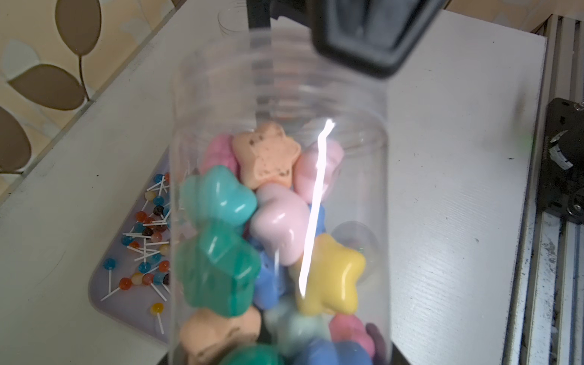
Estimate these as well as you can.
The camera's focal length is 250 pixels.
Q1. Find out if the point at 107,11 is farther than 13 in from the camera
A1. yes

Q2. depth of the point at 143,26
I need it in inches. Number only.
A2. 21.1

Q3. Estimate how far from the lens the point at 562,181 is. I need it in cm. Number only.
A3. 36.1

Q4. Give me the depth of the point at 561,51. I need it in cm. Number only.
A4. 48.3

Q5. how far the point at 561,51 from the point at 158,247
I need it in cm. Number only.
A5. 75.2

